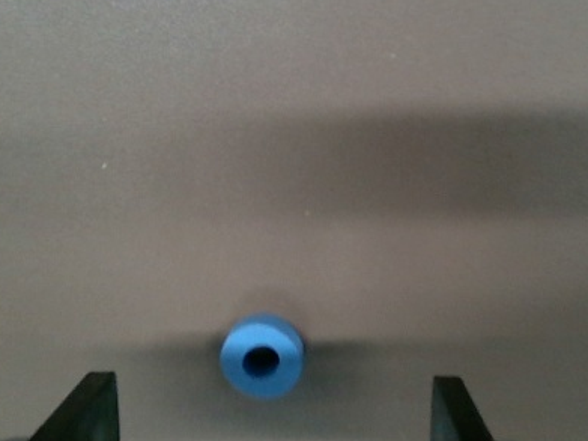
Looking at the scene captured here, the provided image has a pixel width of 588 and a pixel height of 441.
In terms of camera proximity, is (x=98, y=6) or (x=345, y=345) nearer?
(x=98, y=6)

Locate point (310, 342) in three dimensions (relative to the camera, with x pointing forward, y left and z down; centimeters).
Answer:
(18.4, -0.5, 3.8)

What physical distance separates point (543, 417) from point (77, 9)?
0.186 metres

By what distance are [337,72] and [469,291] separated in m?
0.075

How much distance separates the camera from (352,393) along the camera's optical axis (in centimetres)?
18.8

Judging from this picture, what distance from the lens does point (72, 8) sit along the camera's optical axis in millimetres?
160

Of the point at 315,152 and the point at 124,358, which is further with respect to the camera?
the point at 124,358

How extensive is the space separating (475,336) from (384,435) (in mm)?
45

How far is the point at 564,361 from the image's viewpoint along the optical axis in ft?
0.582

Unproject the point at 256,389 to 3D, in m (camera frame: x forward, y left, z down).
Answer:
(0.181, 0.011, 0.051)

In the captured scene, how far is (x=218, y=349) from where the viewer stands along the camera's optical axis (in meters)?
0.188

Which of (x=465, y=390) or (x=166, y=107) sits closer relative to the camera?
(x=465, y=390)

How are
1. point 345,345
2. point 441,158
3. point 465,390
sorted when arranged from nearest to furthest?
point 465,390 < point 441,158 < point 345,345

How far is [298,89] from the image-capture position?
0.161 meters

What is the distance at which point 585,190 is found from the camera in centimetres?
16.1

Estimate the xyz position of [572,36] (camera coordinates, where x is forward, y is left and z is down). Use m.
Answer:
(0.149, -0.075, -0.049)

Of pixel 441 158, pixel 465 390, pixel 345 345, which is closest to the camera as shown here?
pixel 465 390

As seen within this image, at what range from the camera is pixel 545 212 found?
0.164 meters

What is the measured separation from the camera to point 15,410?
20.2 cm

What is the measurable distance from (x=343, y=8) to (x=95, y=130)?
7.9 cm

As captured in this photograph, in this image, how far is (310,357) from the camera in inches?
7.30

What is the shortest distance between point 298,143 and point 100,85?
5.9 cm
